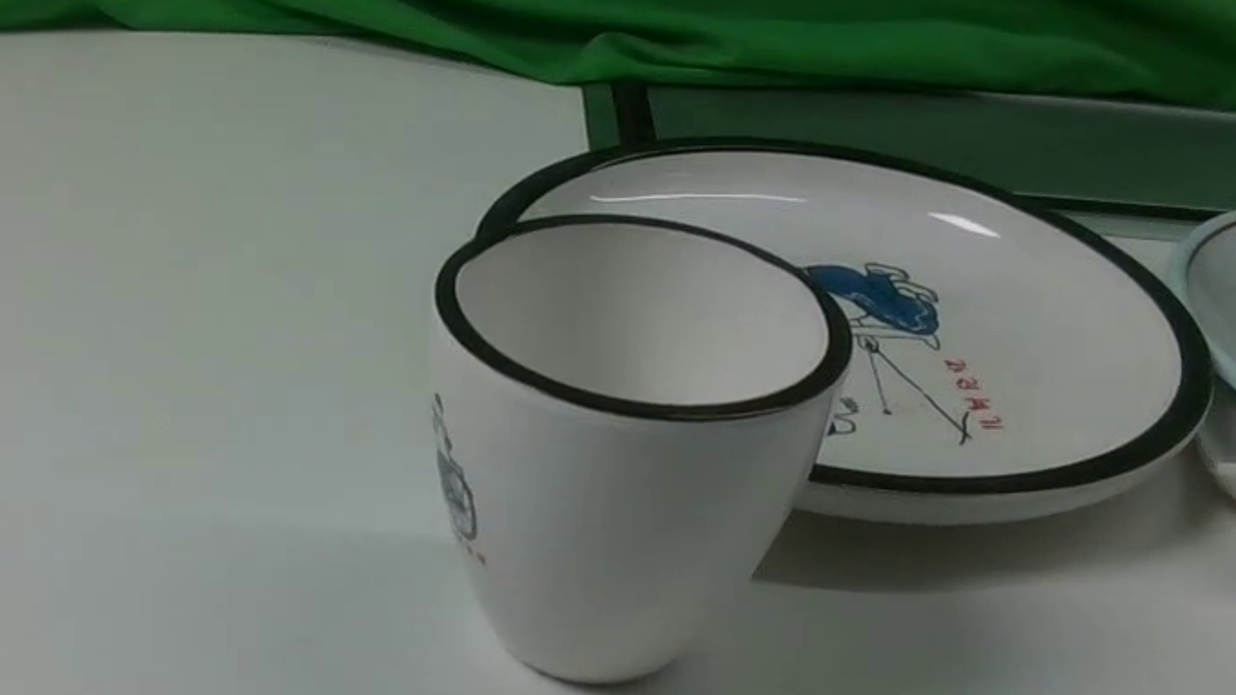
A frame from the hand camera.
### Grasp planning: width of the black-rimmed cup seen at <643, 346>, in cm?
6.7 centimeters.

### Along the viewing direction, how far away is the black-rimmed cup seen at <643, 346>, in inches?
13.2 inches.

